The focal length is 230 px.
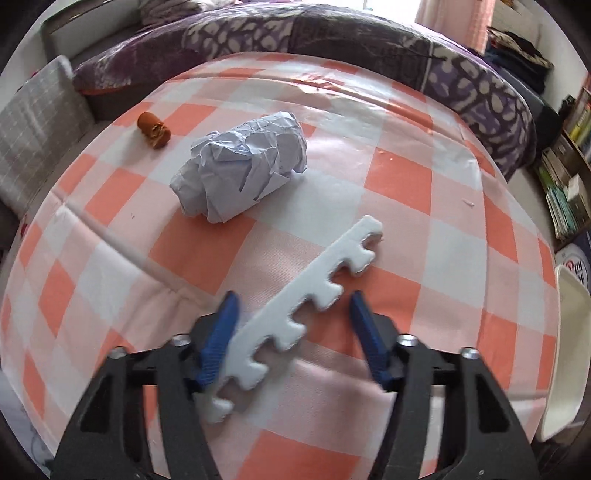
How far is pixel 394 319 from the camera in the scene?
0.382 feet

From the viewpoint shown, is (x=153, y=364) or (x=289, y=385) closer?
(x=153, y=364)

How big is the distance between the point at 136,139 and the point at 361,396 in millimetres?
300

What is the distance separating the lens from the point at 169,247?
0.436 feet

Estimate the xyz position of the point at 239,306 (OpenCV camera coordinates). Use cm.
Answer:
(-3.0, 3.4, 11.4)

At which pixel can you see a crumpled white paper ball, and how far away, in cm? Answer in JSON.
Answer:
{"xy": [243, 166], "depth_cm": 11.1}

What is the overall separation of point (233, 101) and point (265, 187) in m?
0.154

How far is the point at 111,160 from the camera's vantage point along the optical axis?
175 mm

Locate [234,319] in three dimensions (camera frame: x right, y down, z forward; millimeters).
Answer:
(-30, 39, 106)

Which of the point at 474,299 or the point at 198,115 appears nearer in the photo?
the point at 474,299

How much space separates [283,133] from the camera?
0.131 metres

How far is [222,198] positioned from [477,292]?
180 mm

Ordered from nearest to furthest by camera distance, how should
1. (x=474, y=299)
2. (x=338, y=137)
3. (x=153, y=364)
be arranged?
(x=153, y=364)
(x=474, y=299)
(x=338, y=137)

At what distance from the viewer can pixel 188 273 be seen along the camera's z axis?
0.126 metres

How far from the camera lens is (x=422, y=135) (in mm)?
191

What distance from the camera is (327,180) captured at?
0.531 feet

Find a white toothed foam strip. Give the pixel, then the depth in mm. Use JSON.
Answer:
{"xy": [310, 291], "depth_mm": 114}

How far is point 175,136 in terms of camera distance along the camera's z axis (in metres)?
0.186

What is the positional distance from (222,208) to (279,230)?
38 millimetres

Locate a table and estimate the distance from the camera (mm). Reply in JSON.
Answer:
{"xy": [402, 177], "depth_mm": 167}
